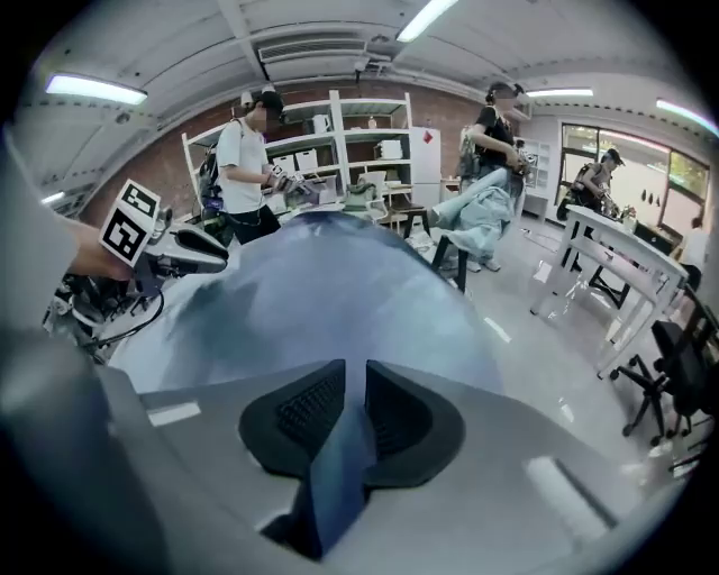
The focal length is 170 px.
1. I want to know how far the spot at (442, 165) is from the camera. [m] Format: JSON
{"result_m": 2.81}
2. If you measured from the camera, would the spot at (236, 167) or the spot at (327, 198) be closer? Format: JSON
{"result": "spot at (236, 167)"}
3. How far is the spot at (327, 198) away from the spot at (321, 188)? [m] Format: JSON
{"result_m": 0.16}
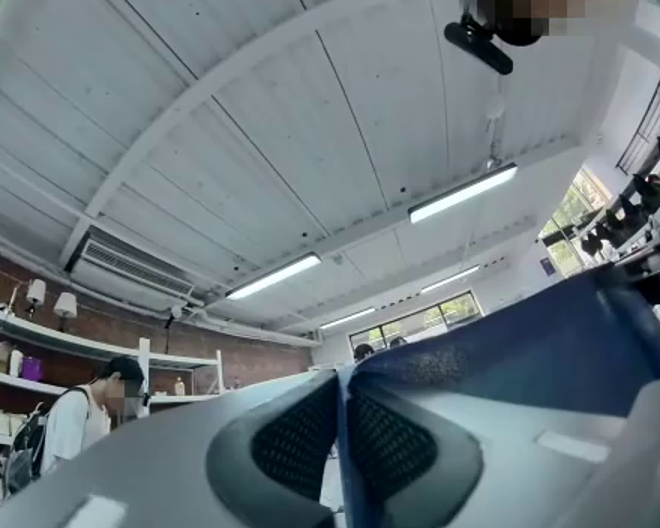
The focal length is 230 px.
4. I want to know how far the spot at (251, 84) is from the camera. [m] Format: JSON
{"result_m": 1.13}
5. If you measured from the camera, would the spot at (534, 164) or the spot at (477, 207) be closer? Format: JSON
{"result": "spot at (534, 164)"}
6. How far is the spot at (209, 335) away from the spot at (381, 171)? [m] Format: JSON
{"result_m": 3.48}
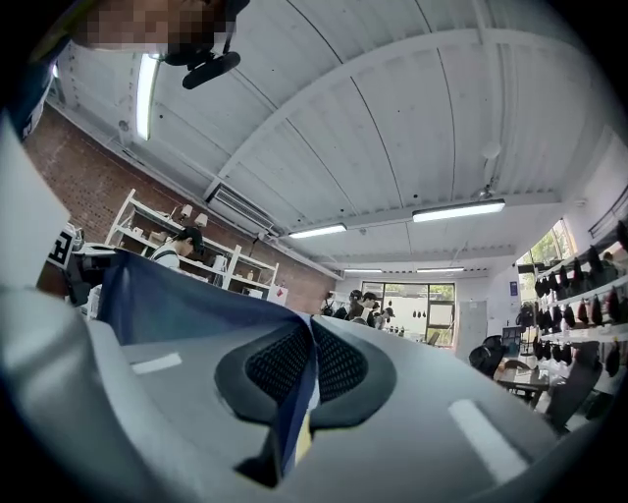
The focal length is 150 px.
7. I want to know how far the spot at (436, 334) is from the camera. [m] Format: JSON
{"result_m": 3.02}
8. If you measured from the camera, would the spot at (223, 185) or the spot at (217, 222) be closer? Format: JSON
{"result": "spot at (223, 185)"}
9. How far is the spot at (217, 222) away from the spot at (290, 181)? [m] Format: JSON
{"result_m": 1.99}
